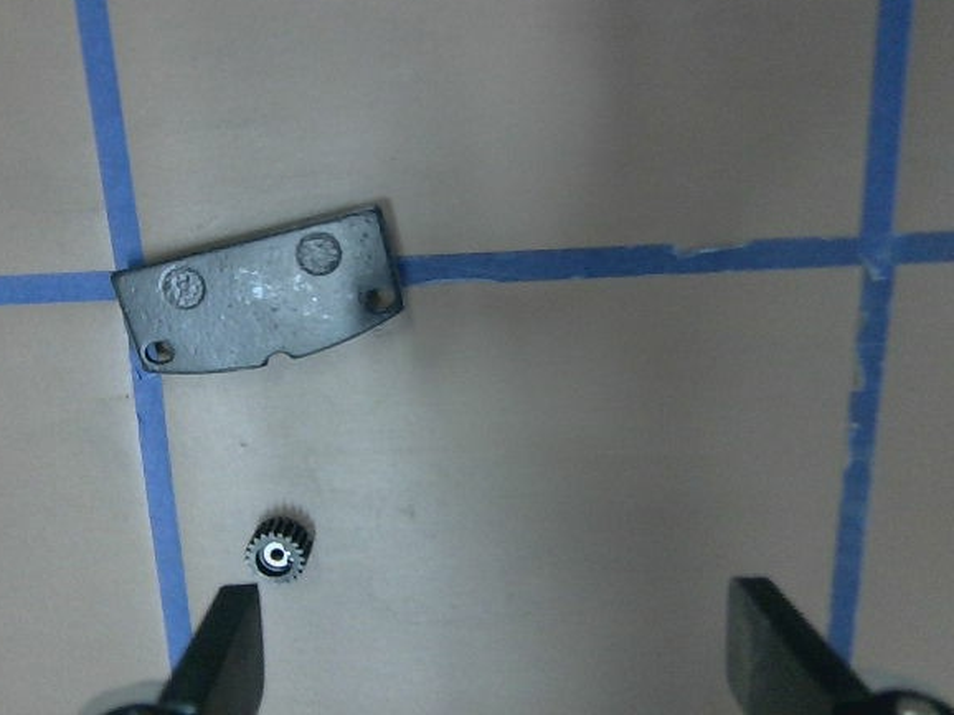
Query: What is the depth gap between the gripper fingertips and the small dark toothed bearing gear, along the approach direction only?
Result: Something like 102 millimetres.
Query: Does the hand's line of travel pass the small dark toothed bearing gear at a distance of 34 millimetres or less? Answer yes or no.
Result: No
